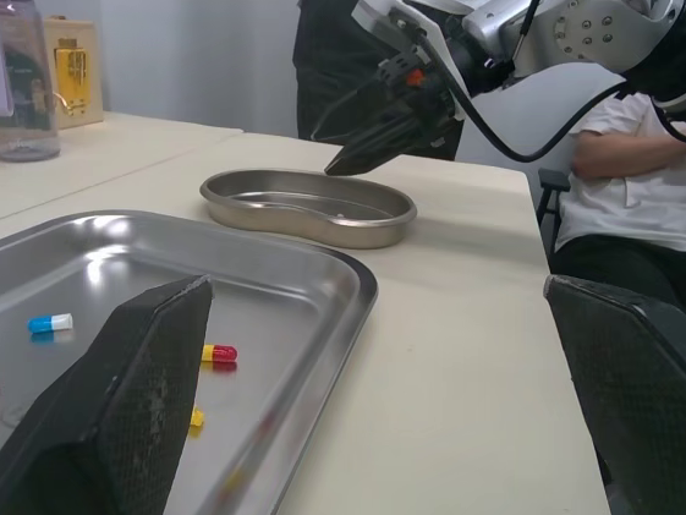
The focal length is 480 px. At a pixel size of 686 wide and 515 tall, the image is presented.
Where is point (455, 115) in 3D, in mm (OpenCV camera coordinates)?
(82, -102, 343)

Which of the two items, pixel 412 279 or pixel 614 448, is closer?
pixel 614 448

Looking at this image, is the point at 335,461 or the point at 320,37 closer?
the point at 335,461

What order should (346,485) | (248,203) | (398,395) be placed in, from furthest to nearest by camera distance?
(248,203), (398,395), (346,485)

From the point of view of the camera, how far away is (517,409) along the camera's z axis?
209 mm

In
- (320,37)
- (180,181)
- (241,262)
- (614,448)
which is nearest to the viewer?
(614,448)

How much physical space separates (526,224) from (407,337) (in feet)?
0.744

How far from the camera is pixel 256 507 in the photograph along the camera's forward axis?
0.136 meters

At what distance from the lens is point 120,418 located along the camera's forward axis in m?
0.061

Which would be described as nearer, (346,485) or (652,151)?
(346,485)

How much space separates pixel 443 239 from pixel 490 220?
0.240 feet

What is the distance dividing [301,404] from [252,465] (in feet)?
0.091

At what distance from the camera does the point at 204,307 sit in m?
0.093

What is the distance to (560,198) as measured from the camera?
111.3cm

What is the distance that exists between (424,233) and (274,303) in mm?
158

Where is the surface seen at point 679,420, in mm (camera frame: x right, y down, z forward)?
(45, 22, 64)

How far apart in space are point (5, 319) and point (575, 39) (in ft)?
1.279

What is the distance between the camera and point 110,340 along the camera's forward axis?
68 mm

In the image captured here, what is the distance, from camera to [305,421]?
0.168 m

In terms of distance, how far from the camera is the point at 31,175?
43.9 centimetres

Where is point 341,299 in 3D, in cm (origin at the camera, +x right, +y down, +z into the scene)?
(0.0, 2.2, 25.8)

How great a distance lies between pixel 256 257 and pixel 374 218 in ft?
0.447

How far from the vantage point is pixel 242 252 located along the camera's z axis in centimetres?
29.9
